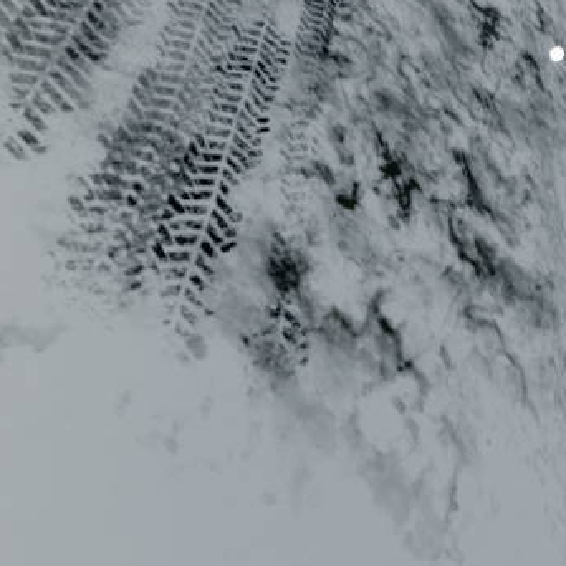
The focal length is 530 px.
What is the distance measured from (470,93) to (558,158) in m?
1.08

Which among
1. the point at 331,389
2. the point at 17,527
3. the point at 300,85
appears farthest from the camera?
the point at 300,85

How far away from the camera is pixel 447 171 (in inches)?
123

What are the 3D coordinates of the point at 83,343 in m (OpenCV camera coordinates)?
(-0.60, 0.17, 1.78)

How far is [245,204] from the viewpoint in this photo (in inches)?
88.7

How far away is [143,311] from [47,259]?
34 centimetres

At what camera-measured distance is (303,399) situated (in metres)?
2.12

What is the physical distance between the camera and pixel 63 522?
5.32 ft

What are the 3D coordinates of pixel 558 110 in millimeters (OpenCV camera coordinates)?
(2514, -1579, 4397)

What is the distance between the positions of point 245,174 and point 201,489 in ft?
4.02

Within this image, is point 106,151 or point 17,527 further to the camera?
point 106,151

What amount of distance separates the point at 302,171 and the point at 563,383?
206 cm

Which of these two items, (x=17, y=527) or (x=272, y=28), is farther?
(x=272, y=28)

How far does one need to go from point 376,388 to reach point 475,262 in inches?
44.8

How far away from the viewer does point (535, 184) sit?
12.2 ft

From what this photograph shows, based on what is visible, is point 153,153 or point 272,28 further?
point 272,28

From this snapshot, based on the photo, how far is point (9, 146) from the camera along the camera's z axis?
183cm

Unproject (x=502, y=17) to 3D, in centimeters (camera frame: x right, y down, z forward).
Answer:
(200, -242, 438)

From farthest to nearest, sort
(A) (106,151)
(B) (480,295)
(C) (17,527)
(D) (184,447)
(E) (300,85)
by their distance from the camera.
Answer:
1. (B) (480,295)
2. (E) (300,85)
3. (A) (106,151)
4. (D) (184,447)
5. (C) (17,527)

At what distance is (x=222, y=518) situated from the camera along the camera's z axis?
72.1 inches

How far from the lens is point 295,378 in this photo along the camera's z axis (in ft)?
6.99

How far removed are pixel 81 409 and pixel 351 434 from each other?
3.31 ft

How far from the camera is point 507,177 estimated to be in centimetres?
352
